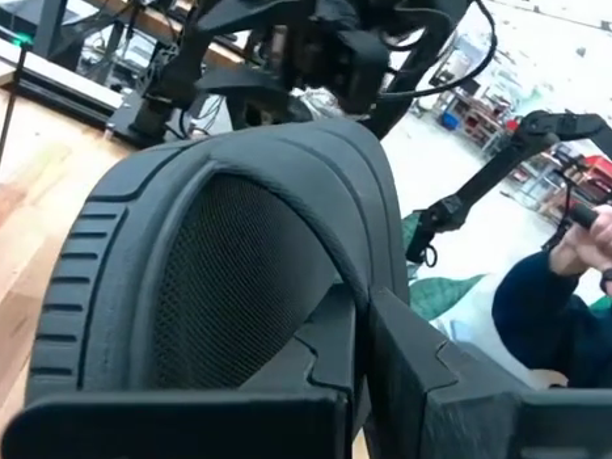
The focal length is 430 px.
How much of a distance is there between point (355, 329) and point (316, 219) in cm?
2.6

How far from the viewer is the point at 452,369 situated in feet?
0.206

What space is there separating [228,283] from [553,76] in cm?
495.7

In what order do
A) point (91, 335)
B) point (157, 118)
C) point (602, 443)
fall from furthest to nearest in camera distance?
point (157, 118), point (91, 335), point (602, 443)

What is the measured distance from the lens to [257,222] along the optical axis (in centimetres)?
13.2

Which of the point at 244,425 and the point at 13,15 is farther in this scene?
the point at 13,15

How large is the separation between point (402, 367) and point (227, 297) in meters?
0.072

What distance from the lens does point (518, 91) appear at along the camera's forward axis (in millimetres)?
4315

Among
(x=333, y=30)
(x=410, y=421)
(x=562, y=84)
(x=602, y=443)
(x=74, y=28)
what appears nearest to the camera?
(x=602, y=443)

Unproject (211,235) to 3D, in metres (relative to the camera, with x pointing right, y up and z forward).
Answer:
(-0.026, -0.002, 0.120)

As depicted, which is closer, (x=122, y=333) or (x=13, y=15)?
(x=122, y=333)

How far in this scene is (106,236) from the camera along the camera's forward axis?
0.094m

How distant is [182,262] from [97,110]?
76.8 cm

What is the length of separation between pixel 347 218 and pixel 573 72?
4.949 m

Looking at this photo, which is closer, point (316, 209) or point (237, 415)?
point (237, 415)

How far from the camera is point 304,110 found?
1.203 feet

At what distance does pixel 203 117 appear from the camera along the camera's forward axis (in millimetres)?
768

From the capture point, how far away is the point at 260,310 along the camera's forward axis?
13.7cm

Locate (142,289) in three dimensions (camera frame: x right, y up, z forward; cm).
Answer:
(-3.4, -1.3, 9.0)

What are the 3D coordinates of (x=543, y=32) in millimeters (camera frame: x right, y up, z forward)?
(2342, 1947, 4064)

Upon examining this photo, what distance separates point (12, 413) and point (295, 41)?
37.0 centimetres

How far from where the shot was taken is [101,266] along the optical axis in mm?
90

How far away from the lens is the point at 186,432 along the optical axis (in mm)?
36
